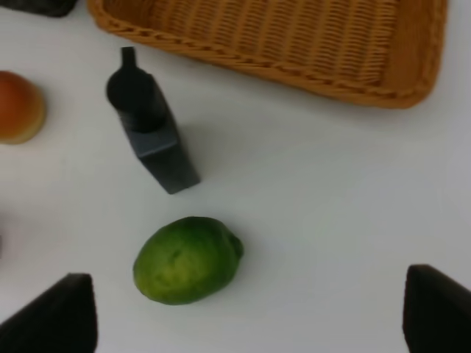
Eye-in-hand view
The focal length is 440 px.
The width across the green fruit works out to 85 millimeters.
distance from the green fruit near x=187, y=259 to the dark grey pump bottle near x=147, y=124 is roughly 103 millimeters
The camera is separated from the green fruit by 323 millimeters.
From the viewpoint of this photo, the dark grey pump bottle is 287 millimeters away.
